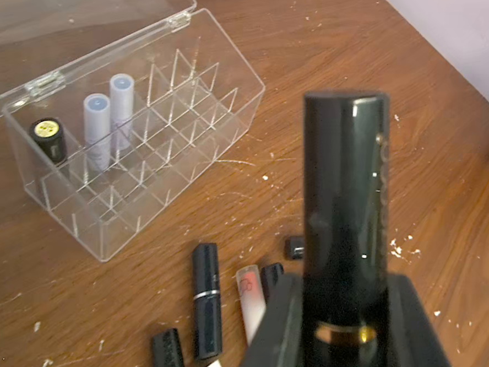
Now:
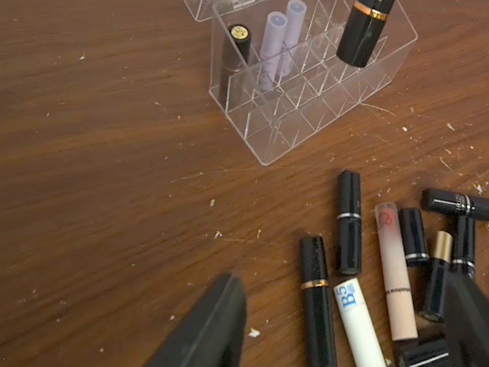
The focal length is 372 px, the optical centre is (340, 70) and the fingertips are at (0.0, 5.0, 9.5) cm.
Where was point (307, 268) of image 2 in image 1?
out of view
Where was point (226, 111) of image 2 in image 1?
[49, 208]
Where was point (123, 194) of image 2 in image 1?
out of view
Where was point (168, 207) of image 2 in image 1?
out of view
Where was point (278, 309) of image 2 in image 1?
out of view
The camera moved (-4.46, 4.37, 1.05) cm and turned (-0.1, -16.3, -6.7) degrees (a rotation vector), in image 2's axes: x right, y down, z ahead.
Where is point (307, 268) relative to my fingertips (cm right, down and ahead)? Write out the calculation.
Same point in image 1: out of view, so can't triangulate
Estimated depth ≈ 26.5 cm
Right of the camera ≈ -2.4 cm
Down from the camera ≈ 13.0 cm
Offset = (right, down, depth) − fingertips = (-2.4, 13.0, 26.5) − (0.0, 5.0, 9.5) = (-2.4, 8.0, 17.0) cm
Between the fingers? no
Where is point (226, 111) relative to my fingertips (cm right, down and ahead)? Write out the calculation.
Same point in image 1: (49, 208)
Lens distortion: small, but non-square pixels can throw off triangulation
Estimated depth ≈ 32.9 cm
Right of the camera ≈ -10.1 cm
Down from the camera ≈ 3.3 cm
Offset = (right, down, depth) − fingertips = (-10.1, 3.3, 32.9) − (0.0, 5.0, 9.5) = (-10.1, -1.7, 23.4) cm
Between the fingers? no
